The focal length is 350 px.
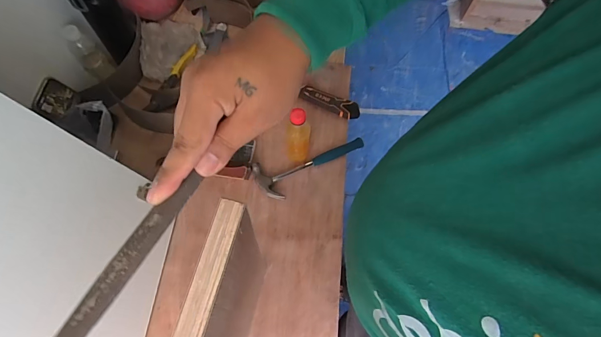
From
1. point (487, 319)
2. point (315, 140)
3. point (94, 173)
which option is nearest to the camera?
point (487, 319)

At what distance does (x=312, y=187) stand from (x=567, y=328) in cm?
62.2

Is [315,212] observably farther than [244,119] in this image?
Yes

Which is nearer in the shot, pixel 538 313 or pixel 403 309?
pixel 538 313

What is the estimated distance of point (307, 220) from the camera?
2.431 feet

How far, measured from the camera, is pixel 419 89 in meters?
1.64

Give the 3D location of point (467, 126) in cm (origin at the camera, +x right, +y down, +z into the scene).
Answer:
(11.9, -3.0, 24.7)

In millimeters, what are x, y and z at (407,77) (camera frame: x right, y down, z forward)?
(513, -434, 1658)

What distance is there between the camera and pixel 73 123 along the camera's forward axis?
2.359ft

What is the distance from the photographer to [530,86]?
0.20 m

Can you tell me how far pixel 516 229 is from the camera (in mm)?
202

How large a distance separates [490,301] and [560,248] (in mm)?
55

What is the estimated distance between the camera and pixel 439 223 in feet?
0.85

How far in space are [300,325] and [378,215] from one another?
16.92 inches

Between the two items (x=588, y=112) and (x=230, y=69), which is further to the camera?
(x=230, y=69)

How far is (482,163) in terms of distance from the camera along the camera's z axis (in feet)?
0.76

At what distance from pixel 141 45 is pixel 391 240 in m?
0.82

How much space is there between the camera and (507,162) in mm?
213

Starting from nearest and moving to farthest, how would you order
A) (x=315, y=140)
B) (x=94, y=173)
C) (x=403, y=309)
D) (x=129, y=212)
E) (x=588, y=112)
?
(x=588, y=112) → (x=403, y=309) → (x=94, y=173) → (x=129, y=212) → (x=315, y=140)

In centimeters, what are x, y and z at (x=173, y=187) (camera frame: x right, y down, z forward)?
(-8.9, 1.3, 24.4)

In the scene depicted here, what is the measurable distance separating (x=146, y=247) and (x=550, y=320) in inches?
9.29

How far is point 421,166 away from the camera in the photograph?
11.46 inches

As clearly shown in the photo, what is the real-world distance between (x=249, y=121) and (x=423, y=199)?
0.495 feet
